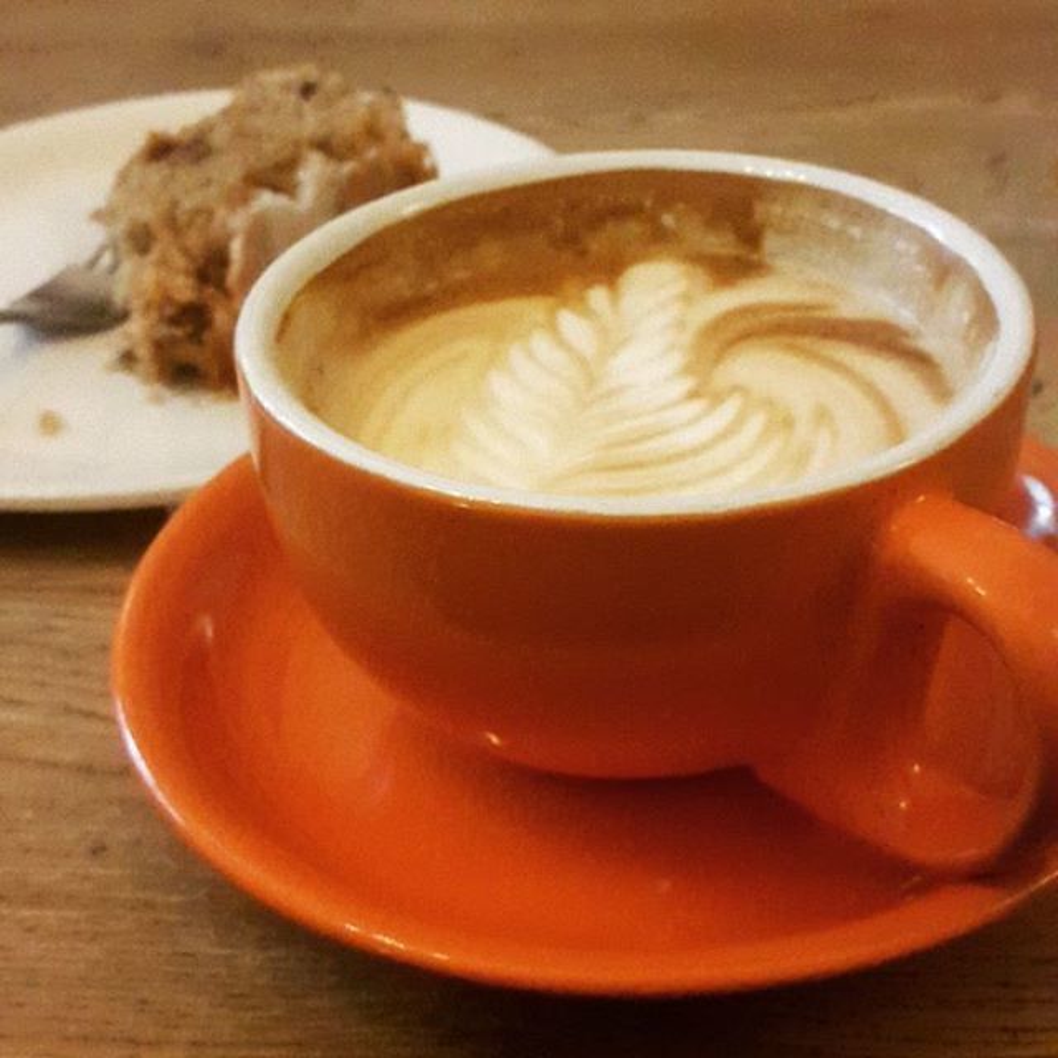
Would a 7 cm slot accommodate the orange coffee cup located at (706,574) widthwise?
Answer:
no
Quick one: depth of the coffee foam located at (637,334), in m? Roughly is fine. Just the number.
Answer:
0.32
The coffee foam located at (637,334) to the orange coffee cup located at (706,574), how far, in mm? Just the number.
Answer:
72
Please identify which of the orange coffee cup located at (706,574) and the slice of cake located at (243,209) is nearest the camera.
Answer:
orange coffee cup
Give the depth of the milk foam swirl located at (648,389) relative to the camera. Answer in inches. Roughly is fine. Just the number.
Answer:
12
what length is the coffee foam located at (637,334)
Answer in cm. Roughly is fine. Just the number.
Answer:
10
